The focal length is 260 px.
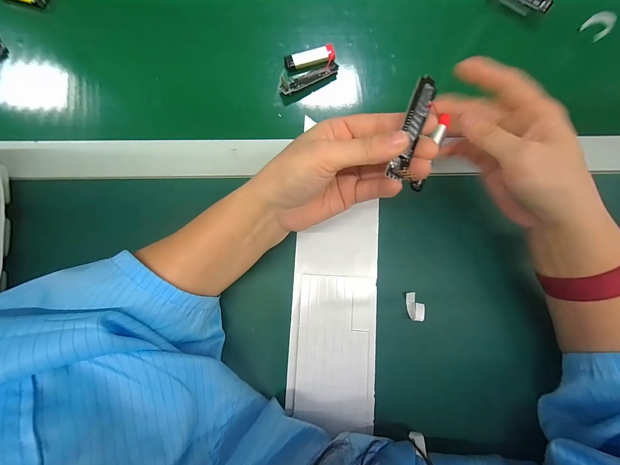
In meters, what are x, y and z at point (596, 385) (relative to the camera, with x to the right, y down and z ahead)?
(0.216, 0.116, 0.198)

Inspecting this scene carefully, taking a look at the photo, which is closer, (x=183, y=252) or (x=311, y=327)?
(x=183, y=252)

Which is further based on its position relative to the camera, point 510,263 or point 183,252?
point 510,263

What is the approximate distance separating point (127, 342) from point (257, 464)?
10.8 cm

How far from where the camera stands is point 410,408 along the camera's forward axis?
23.8cm

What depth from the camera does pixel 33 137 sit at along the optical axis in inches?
20.49

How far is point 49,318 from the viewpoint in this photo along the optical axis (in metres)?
0.152

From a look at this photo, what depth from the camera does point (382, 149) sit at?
0.542 ft

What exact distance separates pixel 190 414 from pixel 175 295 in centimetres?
7.8

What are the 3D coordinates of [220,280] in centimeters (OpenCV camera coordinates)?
(-7.0, 3.8, 20.4)

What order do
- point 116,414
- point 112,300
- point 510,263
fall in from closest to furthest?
1. point 116,414
2. point 112,300
3. point 510,263

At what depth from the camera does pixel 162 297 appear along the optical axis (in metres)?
0.182

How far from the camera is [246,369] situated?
0.240 metres

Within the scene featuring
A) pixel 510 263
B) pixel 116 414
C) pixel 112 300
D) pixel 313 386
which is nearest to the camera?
pixel 116 414

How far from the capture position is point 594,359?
20.0 cm

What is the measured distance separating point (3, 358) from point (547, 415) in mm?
386

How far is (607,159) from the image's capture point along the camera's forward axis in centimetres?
33.2

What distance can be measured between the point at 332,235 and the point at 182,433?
7.30 inches

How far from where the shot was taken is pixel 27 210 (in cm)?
27.3

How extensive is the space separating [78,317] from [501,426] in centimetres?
33.9

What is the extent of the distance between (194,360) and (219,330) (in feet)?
0.140

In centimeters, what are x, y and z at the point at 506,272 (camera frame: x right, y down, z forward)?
(20.0, 4.1, 26.7)

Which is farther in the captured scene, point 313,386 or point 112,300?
point 313,386
